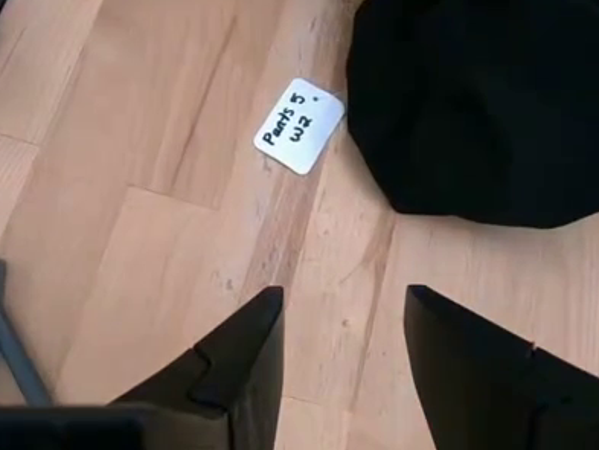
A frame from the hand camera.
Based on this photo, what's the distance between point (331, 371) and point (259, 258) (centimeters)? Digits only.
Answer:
7
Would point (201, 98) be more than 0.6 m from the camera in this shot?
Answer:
nope
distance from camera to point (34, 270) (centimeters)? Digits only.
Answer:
23
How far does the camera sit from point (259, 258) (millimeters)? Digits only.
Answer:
254
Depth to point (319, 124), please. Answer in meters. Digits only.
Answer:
0.27
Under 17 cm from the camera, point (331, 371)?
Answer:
nope
